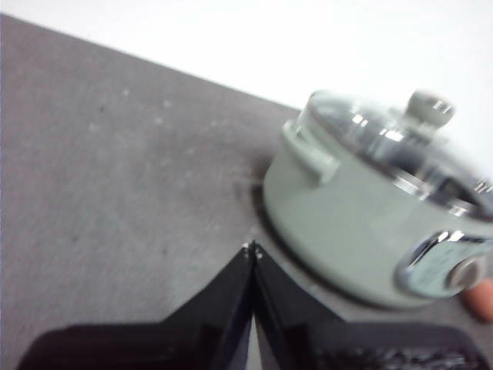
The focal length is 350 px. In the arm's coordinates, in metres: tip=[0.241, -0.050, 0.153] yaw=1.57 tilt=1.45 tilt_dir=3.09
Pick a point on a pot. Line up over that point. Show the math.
Pot: pixel (347, 223)
Going straight down, the gripper lands: below the picture
Gap right in the picture ≈ 0.116 m
Gap up in the picture ≈ 0.160 m
Picture right, in the arm's axes = (cos(yaw), sin(yaw)) = (cos(1.57), sin(1.57)) = (0.001, 1.000)
Picture up, in the arm's axes = (-sin(yaw), cos(yaw)) = (-1.000, 0.001)
Move = gap right × picture right + gap up × picture up = 0.116 × (0.001, 1.000) + 0.160 × (-1.000, 0.001) = (-0.160, 0.116) m
Target = tip + move = (0.241, -0.050) + (-0.160, 0.116) = (0.081, 0.066) m
Length of the move = √((-0.160)² + 0.116²) = 0.198 m
Already lined up (within 0.02 m)? 0.198 ≥ 0.02, so no
